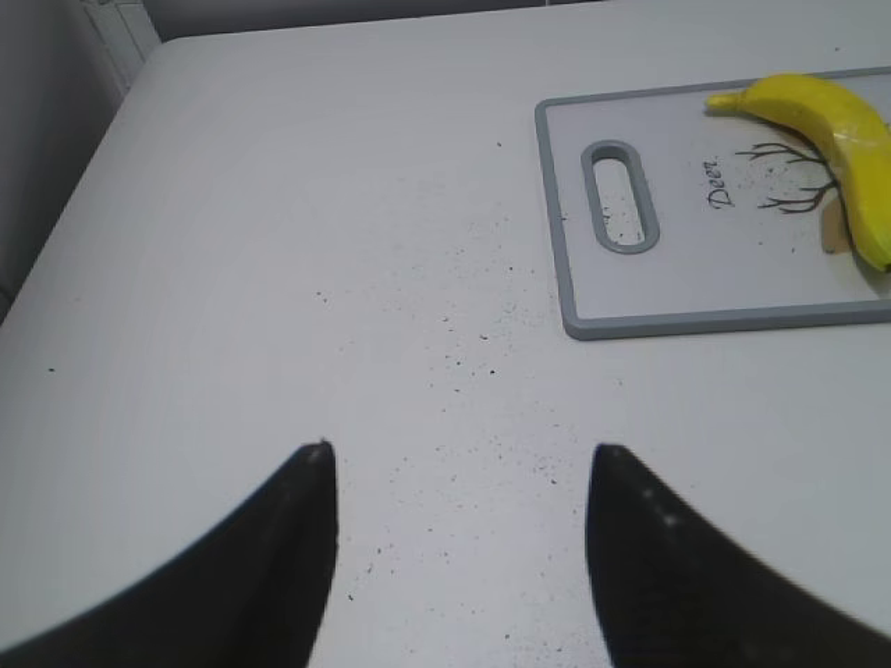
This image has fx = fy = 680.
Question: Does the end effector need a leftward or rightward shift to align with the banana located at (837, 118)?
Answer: Pretty sure it's right.

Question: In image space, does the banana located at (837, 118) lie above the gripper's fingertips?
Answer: Yes.

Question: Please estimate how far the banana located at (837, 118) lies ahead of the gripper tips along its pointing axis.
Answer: Approx. 13.9 inches.

